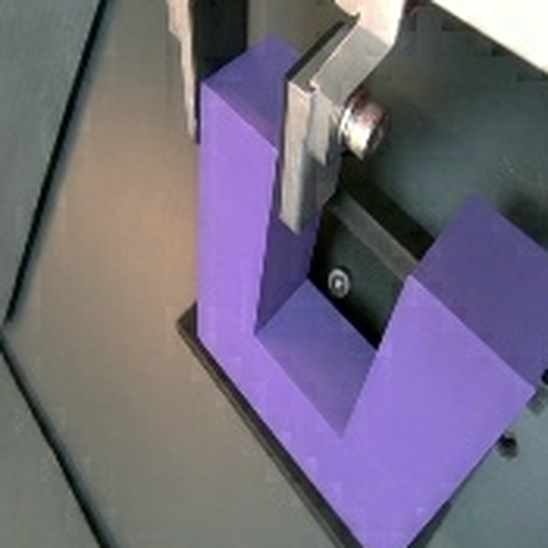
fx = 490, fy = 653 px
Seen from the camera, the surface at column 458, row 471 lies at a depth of 0.128 m.
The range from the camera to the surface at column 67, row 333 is 0.318 m.
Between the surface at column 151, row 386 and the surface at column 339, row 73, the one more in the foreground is the surface at column 339, row 73.
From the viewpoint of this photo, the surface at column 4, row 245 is 0.322 m away.
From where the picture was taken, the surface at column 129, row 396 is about 0.290 m away.
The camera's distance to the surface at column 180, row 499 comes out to 0.274 m.
